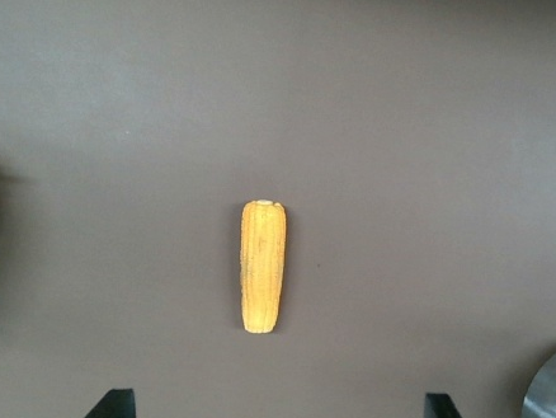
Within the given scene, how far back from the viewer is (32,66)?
60.4cm

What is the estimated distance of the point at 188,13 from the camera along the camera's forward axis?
0.592m

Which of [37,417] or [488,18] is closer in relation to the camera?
[488,18]

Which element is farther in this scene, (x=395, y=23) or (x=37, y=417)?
(x=37, y=417)

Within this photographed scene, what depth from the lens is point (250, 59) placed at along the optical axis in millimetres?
592

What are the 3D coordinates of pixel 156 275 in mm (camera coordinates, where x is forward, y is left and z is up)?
(612, 147, -81)

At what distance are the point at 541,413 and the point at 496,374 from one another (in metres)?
0.067

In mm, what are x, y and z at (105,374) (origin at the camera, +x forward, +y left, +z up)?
(621, 213, -206)

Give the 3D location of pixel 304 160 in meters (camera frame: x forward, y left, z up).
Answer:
(0.597, -0.032, 0.058)

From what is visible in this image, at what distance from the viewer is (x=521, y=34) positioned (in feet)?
1.893

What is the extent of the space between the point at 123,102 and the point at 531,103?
492mm

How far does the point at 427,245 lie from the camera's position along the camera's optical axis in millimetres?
596

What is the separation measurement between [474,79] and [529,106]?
77 mm

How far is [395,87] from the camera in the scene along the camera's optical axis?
23.10 inches

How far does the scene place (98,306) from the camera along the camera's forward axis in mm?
617

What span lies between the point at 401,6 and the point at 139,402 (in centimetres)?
58.2

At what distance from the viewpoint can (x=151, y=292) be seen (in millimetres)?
613

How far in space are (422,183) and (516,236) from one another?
13.7 centimetres

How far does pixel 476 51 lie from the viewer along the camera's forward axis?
1.904ft

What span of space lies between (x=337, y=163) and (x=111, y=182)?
0.273 metres
